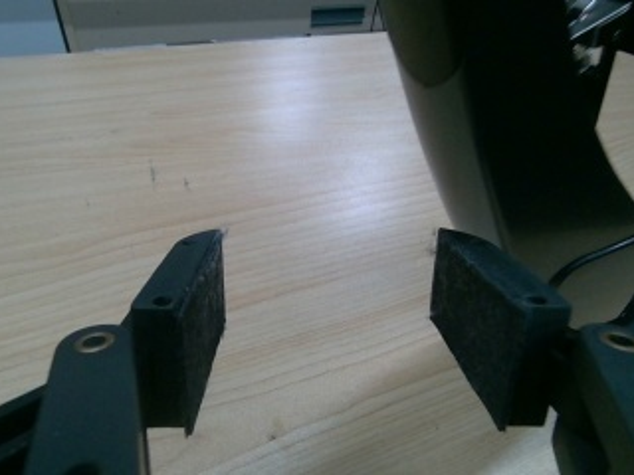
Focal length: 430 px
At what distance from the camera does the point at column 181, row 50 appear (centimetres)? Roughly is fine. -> 49
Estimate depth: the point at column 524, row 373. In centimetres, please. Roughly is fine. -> 7
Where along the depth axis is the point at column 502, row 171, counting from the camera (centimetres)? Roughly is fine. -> 10
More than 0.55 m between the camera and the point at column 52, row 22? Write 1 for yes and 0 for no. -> 1
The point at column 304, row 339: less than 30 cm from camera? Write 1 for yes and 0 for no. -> 1
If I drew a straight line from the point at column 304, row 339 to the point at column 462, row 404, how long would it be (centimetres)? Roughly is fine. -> 7
